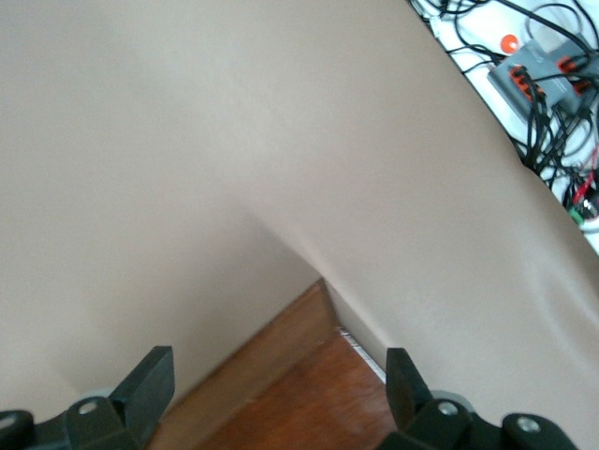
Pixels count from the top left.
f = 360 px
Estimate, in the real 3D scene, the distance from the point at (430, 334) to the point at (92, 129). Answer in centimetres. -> I get 59.9 centimetres.
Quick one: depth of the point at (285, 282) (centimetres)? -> It's roughly 55.5 centimetres from the lens.
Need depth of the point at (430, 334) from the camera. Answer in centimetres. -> Depth: 56.9 centimetres.
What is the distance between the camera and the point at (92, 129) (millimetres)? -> The camera is 527 millimetres from the point at (92, 129).
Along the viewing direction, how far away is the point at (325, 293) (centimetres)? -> It's roughly 47.2 centimetres from the lens.
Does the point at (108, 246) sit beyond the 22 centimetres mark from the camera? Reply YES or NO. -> YES
